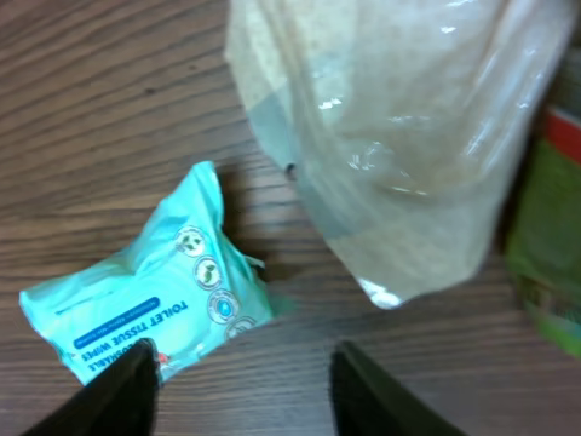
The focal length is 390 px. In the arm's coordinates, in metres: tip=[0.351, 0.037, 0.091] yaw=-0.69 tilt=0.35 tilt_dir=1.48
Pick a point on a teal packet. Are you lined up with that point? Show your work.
Teal packet: pixel (174, 291)
Where the gripper would land: (284, 259)
Offset right in the picture: about -0.042 m
Offset up in the picture: about -0.007 m
Picture right, in the arm's axes = (cos(yaw), sin(yaw)) = (cos(-0.69), sin(-0.69)) = (0.771, -0.637)
Picture up, in the arm's axes = (-sin(yaw), cos(yaw)) = (0.637, 0.771)
Move = offset right * picture right + offset up * picture up = -0.042 * (0.771, -0.637) + (-0.007) * (0.637, 0.771) = (-0.037, 0.021) m
Target = tip + move = (0.351, 0.037) + (-0.037, 0.021) = (0.314, 0.058) m
Length of the move = sqrt((-0.037)^2 + 0.021^2) = 0.043 m
Lined up (within 0.02 m)? 0.043 >= 0.02, so no
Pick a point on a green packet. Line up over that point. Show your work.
Green packet: pixel (569, 247)
Where the gripper would land: (284, 259)
Offset right in the picture: about 0.090 m
Offset up in the picture: about 0.023 m
Picture right, in the arm's axes = (cos(yaw), sin(yaw)) = (cos(-0.69), sin(-0.69)) = (0.771, -0.637)
Picture up, in the arm's axes = (-sin(yaw), cos(yaw)) = (0.637, 0.771)
Move = offset right * picture right + offset up * picture up = 0.090 * (0.771, -0.637) + 0.023 * (0.637, 0.771) = (0.084, -0.040) m
Target = tip + move = (0.351, 0.037) + (0.084, -0.040) = (0.435, -0.003) m
Length of the move = sqrt(0.084^2 + (-0.040)^2) = 0.093 m
Already lined up (within 0.02 m)? 0.093 >= 0.02, so no
